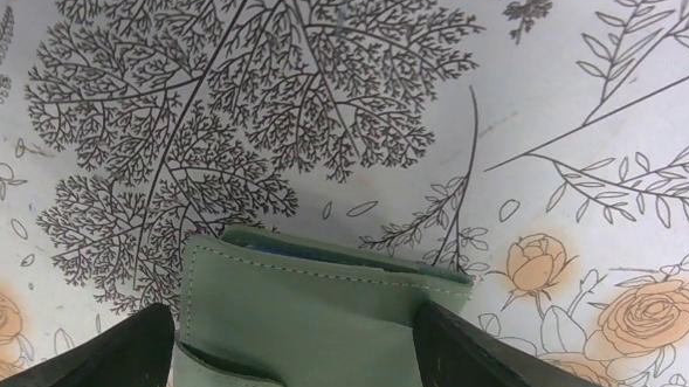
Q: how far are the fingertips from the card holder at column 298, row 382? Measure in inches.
Approx. 1.0 inches
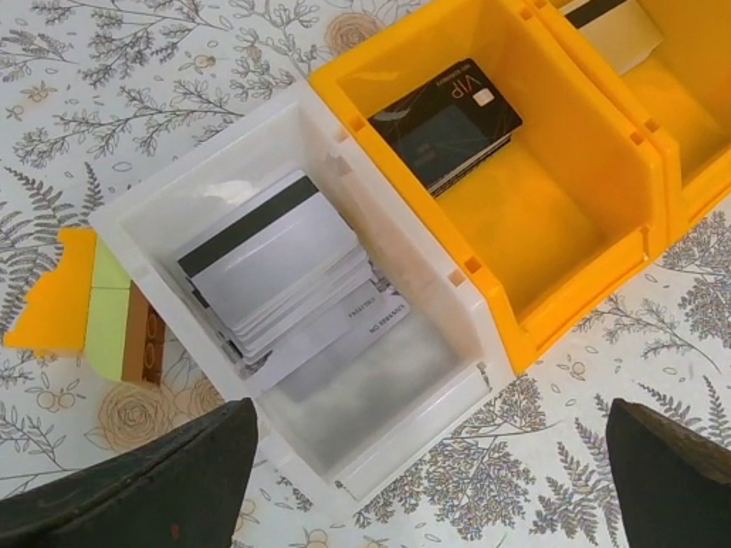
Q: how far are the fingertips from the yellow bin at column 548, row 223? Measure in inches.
Approx. 10.0 inches
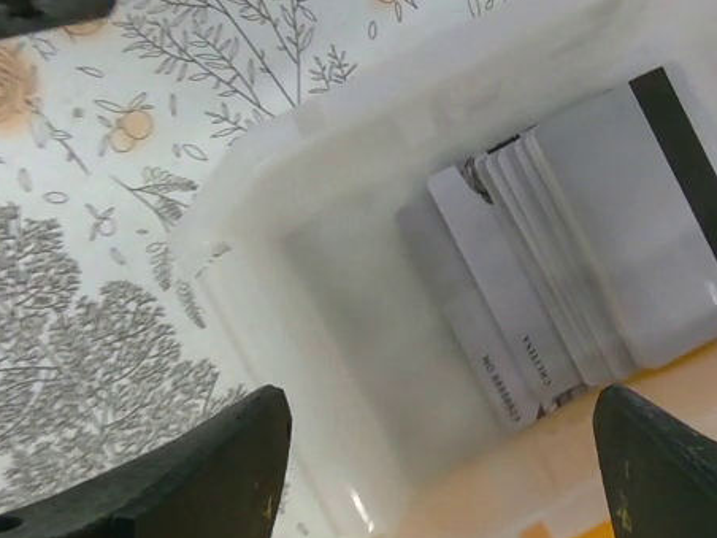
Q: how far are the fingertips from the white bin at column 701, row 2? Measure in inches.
Approx. 5.4 inches
